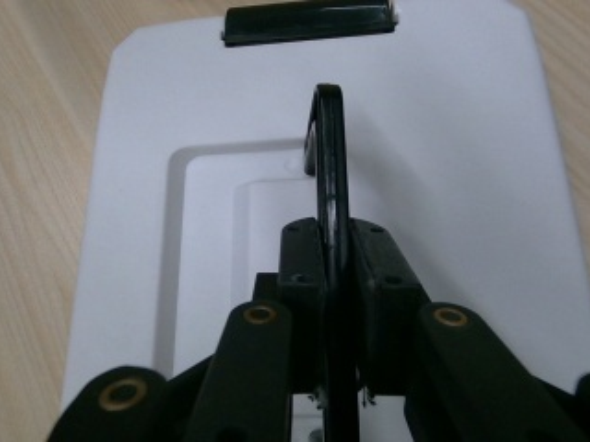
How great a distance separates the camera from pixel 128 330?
13.9 centimetres

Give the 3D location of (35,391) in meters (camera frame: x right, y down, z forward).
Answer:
(-0.108, 0.071, 0.164)

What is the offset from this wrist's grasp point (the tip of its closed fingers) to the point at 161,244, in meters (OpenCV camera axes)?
(-0.057, 0.002, 0.034)

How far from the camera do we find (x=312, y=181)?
0.149 metres

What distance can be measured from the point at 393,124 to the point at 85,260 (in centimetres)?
12.5

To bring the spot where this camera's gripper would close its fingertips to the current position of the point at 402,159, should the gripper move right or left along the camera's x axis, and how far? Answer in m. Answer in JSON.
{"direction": "right", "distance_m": 0.032}

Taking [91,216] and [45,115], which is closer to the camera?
[91,216]

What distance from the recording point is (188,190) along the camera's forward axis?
155mm

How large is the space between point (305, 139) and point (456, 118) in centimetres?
5.6

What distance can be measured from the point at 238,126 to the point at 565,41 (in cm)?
15.0

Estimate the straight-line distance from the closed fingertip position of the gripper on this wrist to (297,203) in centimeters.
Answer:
3.8

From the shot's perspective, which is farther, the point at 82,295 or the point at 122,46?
the point at 122,46

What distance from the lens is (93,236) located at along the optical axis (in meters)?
0.150

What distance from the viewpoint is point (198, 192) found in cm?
15.5

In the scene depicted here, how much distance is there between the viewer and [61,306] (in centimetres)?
17.2

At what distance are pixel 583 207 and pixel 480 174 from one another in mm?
53

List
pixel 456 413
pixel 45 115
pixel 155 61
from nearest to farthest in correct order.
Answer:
pixel 456 413, pixel 155 61, pixel 45 115

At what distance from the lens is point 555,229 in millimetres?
136

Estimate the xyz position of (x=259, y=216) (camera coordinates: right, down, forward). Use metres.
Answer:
(-0.013, -0.002, 0.149)

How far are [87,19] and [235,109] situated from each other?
121 millimetres

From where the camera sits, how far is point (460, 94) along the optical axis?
0.491ft

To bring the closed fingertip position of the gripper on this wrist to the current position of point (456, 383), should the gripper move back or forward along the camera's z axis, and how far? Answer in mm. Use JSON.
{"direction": "back", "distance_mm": 57}

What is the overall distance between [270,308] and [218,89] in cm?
11.4

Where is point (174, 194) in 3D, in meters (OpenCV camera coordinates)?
(-0.046, -0.010, 0.153)

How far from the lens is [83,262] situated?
148 mm

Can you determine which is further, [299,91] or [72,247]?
[72,247]

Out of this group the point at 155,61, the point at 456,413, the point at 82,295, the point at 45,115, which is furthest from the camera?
the point at 45,115
